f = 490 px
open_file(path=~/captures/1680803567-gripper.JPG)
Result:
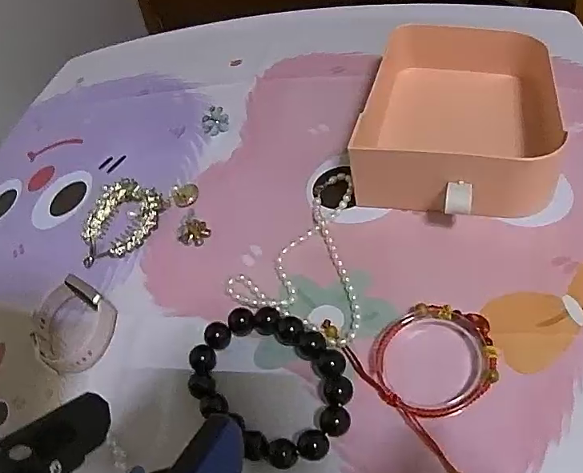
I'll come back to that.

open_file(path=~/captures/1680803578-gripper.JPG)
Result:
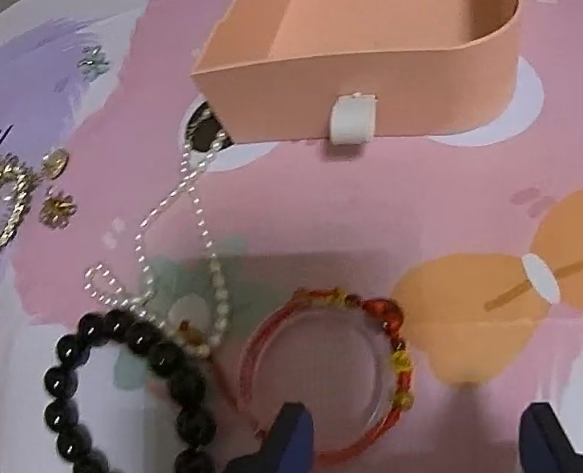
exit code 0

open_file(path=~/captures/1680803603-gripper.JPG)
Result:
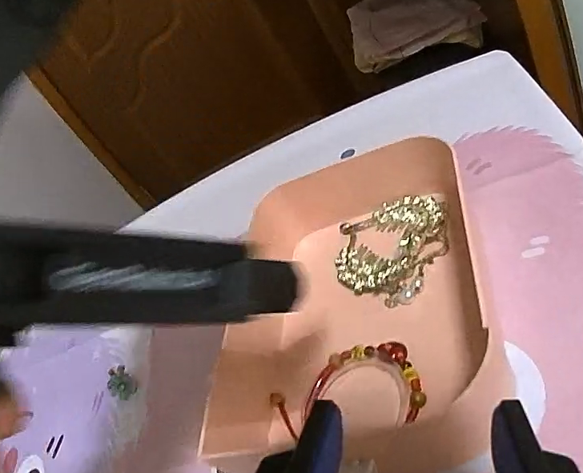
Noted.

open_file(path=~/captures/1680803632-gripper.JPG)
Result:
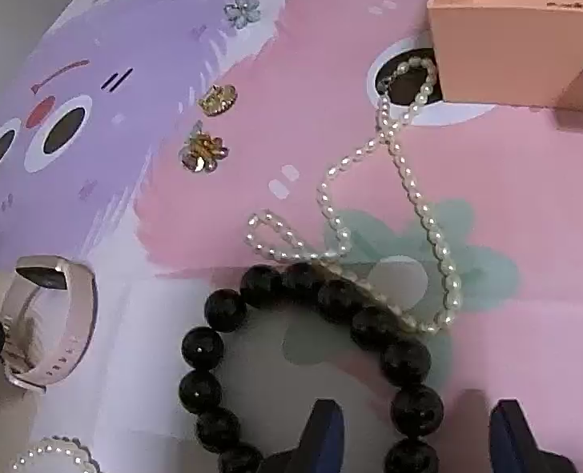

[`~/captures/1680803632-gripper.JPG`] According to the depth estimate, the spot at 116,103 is 30 cm from the camera.
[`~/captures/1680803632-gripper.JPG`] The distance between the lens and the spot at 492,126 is 18 cm.
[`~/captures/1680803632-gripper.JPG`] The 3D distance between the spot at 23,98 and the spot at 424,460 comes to 44 cm.
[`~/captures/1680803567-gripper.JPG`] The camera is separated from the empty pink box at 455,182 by 27 cm.
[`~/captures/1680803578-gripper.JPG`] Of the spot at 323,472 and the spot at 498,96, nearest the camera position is the spot at 323,472.
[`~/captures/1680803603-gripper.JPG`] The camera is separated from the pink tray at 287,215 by 32 cm.
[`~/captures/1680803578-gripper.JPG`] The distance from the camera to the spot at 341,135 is 18 cm.
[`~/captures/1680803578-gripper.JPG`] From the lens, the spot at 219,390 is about 18 cm away.
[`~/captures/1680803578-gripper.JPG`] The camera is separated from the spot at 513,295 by 16 cm.
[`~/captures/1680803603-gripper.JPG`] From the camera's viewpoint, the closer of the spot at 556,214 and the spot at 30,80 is the spot at 556,214.
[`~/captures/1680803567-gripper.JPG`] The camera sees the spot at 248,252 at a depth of 31 cm.
